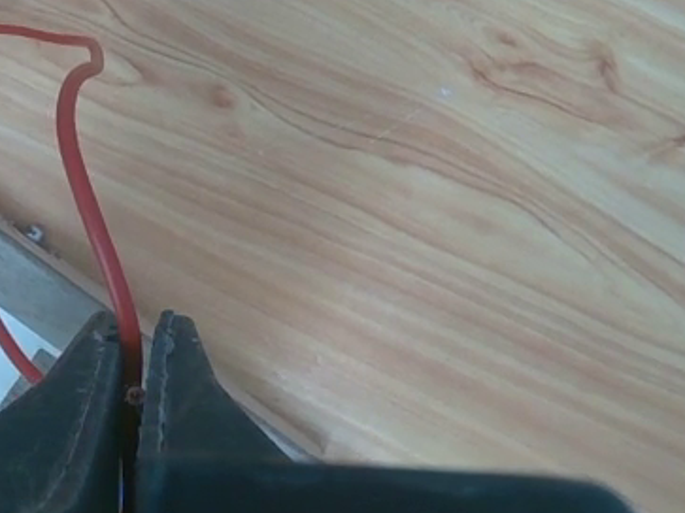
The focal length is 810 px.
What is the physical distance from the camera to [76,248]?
0.995ft

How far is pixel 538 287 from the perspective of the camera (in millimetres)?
330

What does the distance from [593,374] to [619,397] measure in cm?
1.3

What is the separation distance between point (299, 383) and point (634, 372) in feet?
0.416

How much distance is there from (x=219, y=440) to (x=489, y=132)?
0.252 metres

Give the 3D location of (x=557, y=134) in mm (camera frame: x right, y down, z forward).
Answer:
(77, -45, 324)

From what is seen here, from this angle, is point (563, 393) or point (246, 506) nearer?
point (246, 506)

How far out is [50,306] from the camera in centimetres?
28.2

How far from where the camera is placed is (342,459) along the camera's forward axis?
323mm

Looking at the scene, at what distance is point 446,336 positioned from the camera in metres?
0.328

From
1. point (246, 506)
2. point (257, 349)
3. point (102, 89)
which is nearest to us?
point (246, 506)

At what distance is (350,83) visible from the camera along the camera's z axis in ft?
1.021

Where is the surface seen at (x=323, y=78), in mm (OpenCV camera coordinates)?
(-8, -67, 309)

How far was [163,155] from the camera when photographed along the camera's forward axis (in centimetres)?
30.4

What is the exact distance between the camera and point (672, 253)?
33.5 cm

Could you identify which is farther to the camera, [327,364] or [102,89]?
[327,364]

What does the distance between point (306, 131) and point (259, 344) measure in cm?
8.4

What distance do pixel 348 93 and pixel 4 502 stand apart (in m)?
0.262

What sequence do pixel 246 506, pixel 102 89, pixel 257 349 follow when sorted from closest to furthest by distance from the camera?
pixel 246 506, pixel 102 89, pixel 257 349

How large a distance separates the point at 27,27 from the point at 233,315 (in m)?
0.137

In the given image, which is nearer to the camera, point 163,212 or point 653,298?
point 163,212

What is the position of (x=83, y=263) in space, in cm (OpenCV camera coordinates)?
(-10.0, 0.3, 30.4)

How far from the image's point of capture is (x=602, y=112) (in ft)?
1.067
